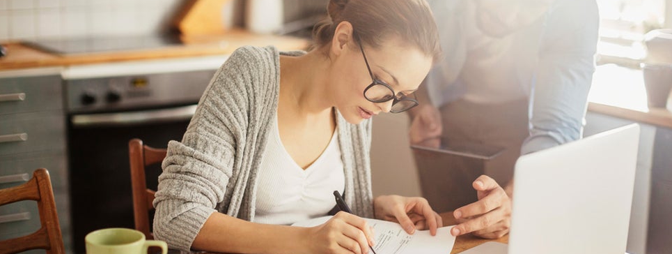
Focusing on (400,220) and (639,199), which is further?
(639,199)

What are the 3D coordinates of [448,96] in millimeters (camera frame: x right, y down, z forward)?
(324, -88, 2068)

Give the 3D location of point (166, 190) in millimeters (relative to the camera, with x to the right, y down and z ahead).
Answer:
(-287, 108, 1209)

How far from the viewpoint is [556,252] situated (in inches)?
35.6

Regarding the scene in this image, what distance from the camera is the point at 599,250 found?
1.00 m

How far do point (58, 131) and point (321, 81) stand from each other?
1.32 metres

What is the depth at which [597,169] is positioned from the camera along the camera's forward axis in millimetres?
927

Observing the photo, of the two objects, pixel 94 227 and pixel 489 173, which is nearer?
pixel 489 173

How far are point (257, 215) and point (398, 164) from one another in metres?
0.92

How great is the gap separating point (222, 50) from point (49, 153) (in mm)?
687

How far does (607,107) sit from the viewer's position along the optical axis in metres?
1.88

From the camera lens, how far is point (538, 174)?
2.73 ft

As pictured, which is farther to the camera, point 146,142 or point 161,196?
point 146,142

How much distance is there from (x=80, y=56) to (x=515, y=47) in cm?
141

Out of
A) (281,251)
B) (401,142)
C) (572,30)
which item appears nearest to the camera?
(281,251)

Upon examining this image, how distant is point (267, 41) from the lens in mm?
2816

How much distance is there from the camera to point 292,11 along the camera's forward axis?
10.5 ft

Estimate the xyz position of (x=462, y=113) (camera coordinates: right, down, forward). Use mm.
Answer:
(359, -39, 2036)

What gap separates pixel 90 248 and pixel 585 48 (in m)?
1.29

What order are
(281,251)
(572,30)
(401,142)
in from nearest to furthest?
(281,251) < (572,30) < (401,142)

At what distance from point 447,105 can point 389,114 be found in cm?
18

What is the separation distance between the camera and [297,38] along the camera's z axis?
2903mm

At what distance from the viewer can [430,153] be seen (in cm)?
212
